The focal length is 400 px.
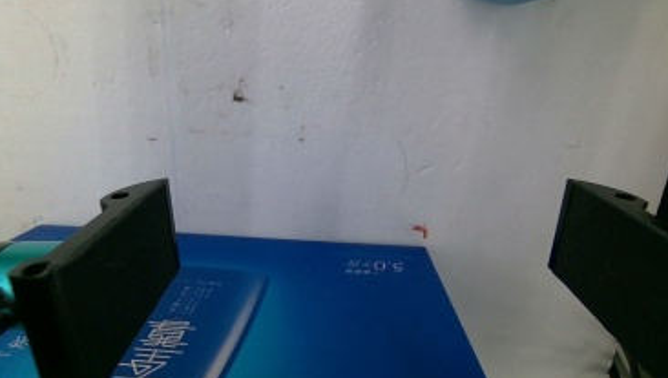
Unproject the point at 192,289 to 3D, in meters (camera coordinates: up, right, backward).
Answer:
(-0.047, -0.066, -0.185)

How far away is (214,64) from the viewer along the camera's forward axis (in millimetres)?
217

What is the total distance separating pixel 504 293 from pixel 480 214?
0.060m

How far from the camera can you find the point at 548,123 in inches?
8.99

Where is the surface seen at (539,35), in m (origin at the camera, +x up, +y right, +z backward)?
(0.083, 0.111, -0.214)

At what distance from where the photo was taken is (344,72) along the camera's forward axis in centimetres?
21.9

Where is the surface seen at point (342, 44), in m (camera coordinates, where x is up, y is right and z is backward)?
(0.079, 0.004, -0.215)

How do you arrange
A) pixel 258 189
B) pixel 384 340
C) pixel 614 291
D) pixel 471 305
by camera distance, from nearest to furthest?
pixel 614 291 < pixel 384 340 < pixel 258 189 < pixel 471 305

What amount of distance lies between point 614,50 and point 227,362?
0.249 meters

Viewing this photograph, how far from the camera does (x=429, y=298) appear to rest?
194mm

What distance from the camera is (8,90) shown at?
22.1 cm

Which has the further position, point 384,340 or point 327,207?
point 327,207

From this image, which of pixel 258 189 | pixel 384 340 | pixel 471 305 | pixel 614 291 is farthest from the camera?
pixel 471 305

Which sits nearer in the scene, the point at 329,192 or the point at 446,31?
the point at 446,31

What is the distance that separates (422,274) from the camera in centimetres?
21.6

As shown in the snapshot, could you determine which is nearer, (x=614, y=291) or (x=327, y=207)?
(x=614, y=291)

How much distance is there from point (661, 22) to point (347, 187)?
0.629 ft

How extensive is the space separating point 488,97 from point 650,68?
9.0 cm

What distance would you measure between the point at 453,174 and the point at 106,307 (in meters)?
0.203

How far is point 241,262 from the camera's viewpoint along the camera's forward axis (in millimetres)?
215

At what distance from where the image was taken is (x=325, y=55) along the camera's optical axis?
216 millimetres

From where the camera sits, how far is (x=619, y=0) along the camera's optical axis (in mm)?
210

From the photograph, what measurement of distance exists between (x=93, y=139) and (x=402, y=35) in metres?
0.187
